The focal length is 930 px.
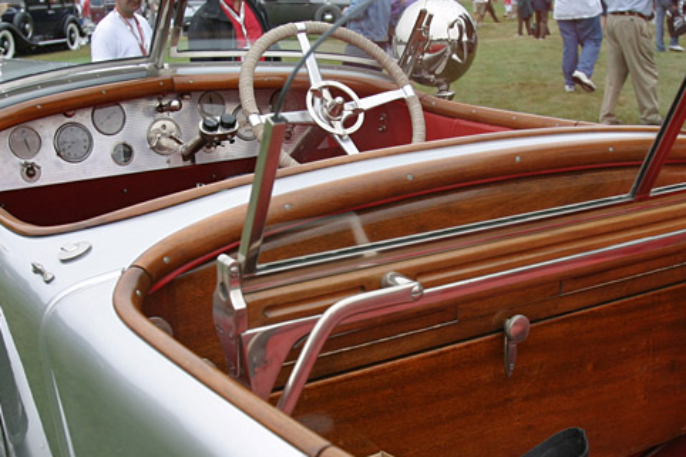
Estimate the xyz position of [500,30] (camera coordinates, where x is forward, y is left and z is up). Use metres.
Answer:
(1.86, -0.31, 0.39)

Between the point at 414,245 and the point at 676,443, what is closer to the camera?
the point at 414,245

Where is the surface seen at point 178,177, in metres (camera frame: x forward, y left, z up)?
(3.34, 0.58, 0.18)

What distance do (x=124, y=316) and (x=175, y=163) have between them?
6.75 ft

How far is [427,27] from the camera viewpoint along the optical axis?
177cm

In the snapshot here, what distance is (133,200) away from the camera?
332 cm

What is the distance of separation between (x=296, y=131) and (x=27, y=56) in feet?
4.97

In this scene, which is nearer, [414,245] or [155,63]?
[414,245]

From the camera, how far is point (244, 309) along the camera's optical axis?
1236 millimetres

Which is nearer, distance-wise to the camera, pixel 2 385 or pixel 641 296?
pixel 2 385

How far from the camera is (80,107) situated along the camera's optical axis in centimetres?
305

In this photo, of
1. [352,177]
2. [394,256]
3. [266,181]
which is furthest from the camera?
[352,177]

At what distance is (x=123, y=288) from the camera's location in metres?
1.38

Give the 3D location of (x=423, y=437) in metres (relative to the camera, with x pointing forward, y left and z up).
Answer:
(1.92, -0.17, -0.44)

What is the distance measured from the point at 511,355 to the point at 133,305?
2.99 ft

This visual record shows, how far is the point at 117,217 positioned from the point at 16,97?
5.11ft

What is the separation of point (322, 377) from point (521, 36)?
776mm

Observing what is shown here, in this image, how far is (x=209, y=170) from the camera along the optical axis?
3.38 metres

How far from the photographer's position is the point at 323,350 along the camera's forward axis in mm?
1745

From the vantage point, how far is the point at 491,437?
6.53 ft

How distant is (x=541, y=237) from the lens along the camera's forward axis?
1520mm

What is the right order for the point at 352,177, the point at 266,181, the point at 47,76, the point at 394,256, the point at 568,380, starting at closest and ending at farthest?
the point at 266,181 < the point at 394,256 < the point at 352,177 < the point at 568,380 < the point at 47,76

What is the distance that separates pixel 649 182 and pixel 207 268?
0.79 m
